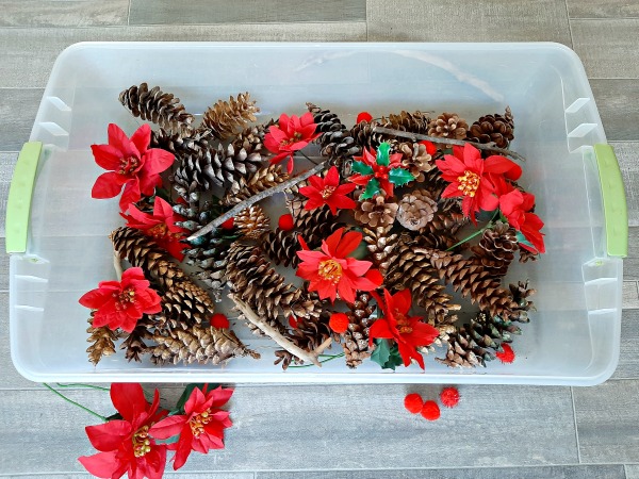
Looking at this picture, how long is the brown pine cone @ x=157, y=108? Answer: 0.11 m
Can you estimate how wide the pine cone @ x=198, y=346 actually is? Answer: 0.05 m
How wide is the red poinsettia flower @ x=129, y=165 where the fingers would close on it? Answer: 0.12 m
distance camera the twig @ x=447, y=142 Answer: 1.26 m
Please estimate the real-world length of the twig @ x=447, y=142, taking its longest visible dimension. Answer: 0.22 m
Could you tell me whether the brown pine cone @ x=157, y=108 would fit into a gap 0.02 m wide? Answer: no
